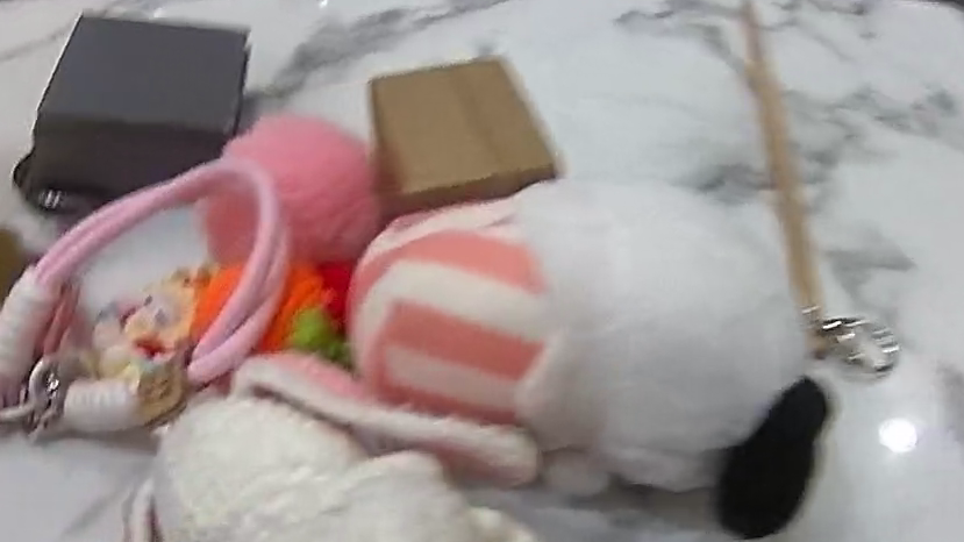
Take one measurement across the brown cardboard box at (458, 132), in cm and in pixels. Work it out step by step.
Real span ≈ 4.6 cm
Endpoints: (374, 149), (536, 118)
Apparent span = √((536 - 374)² + (149 - 118)²) = 165 px
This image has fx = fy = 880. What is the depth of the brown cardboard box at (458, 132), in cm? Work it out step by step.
Distance = focal length × real span / apparent span = 880 × 4.6 / 165 = 24.5 cm
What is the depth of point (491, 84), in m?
0.250
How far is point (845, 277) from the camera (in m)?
0.278
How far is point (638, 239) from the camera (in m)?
0.192
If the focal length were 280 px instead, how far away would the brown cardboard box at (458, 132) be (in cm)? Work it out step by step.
Distance = focal length × real span / apparent span = 280 × 4.6 / 165 = 7.8 cm
